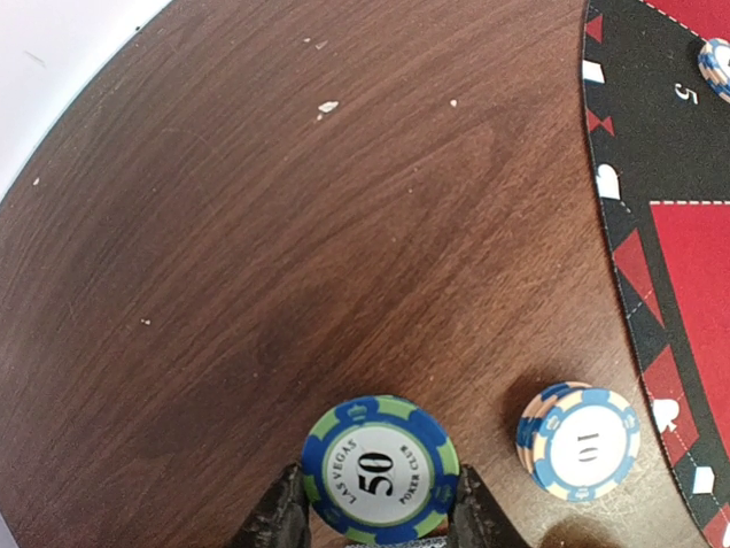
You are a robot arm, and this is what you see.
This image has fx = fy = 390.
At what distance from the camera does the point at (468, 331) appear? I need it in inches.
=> Approx. 5.3 inches.
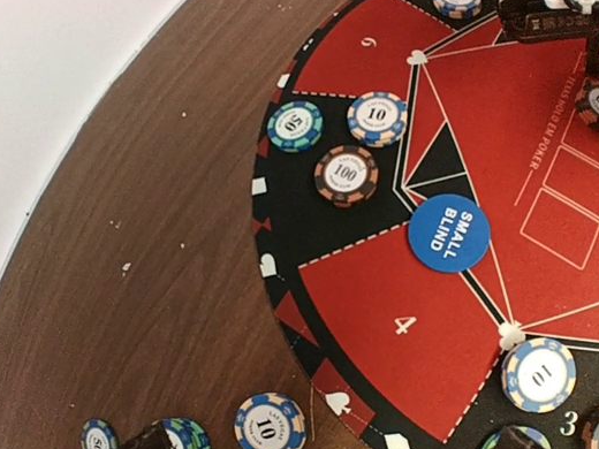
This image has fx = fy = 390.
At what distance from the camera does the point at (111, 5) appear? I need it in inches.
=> Approx. 14.1 inches.
